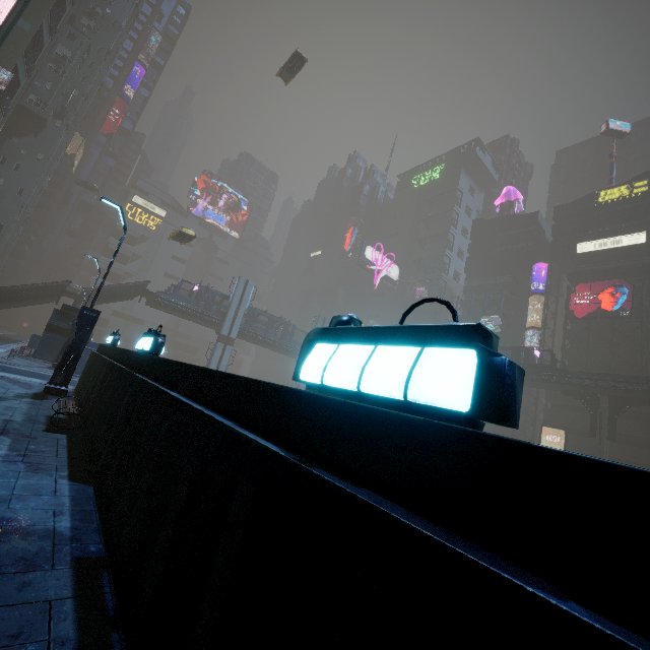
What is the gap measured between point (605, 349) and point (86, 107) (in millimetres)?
91370

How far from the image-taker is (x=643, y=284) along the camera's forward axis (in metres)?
41.1

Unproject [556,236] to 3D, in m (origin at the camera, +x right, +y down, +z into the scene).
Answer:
(37.86, -14.56, 53.25)

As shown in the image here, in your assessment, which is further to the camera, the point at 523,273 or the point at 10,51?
the point at 523,273

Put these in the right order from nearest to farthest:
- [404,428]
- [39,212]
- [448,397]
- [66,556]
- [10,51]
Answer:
1. [448,397]
2. [404,428]
3. [66,556]
4. [10,51]
5. [39,212]

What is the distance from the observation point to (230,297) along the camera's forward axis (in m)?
42.3

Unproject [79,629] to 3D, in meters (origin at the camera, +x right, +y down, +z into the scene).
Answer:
(-1.75, 2.17, 2.32)

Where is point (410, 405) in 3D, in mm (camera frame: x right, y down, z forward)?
(376, 353, 1423)

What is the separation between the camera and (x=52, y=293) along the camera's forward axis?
3219 cm

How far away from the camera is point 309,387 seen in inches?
79.2

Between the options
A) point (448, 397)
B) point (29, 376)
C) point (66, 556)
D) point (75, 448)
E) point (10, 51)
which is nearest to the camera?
point (448, 397)

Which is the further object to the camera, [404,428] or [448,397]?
[404,428]

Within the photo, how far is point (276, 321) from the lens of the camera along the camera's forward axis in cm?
4775

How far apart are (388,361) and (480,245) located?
2743 inches

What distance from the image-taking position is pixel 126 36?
60438 millimetres

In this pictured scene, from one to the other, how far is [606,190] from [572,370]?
2828 centimetres

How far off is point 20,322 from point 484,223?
106 m

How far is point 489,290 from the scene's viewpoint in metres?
59.2

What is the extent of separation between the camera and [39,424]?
23.0 feet

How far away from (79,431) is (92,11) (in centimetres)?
7566

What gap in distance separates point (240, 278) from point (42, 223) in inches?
2375

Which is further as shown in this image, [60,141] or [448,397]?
[60,141]

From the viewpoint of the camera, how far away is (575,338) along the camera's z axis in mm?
44562
